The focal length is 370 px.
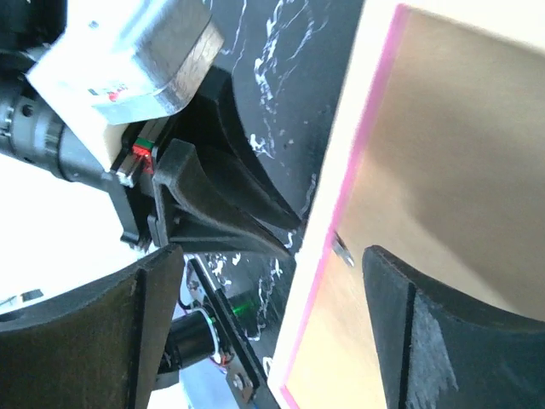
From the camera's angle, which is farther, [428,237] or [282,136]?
[282,136]

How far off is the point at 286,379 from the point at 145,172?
0.762 ft

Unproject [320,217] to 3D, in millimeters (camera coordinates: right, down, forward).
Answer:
(29, 8, 219)

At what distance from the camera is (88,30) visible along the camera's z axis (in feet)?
0.371

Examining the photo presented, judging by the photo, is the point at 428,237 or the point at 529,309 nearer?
the point at 529,309

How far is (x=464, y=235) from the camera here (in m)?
0.152

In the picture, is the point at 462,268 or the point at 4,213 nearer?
the point at 462,268

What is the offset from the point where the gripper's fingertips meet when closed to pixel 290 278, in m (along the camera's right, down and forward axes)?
(0.016, 0.040, 0.147)

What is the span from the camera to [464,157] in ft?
0.474

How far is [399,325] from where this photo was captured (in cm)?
10.2

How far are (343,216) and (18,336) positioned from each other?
0.173m

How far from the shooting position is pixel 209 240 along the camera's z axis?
0.228m

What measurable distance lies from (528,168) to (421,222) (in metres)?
0.053

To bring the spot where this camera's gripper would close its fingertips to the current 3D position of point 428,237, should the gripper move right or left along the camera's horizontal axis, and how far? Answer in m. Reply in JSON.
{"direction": "right", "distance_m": 0.073}

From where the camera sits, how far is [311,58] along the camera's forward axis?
0.215 m

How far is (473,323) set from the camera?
66mm

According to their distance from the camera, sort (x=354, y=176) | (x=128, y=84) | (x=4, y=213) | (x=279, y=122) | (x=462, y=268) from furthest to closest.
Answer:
(x=4, y=213) > (x=279, y=122) > (x=354, y=176) > (x=462, y=268) > (x=128, y=84)

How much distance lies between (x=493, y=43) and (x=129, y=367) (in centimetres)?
15.7

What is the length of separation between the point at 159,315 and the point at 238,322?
32.1cm

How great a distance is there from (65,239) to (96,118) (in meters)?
0.641

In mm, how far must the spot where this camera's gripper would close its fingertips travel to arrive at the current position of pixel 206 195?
56

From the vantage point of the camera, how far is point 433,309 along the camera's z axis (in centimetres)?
7.9

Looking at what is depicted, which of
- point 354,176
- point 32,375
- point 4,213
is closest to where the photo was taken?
point 32,375

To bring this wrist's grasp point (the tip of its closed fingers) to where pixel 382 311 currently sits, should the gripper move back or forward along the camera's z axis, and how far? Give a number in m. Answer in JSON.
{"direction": "back", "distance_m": 0.030}

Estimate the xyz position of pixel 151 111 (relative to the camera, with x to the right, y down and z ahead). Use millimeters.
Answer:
(-42, -32, 129)

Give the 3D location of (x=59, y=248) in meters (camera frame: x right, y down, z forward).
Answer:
(-0.396, 0.082, 0.700)

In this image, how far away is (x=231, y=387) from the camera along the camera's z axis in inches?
19.94
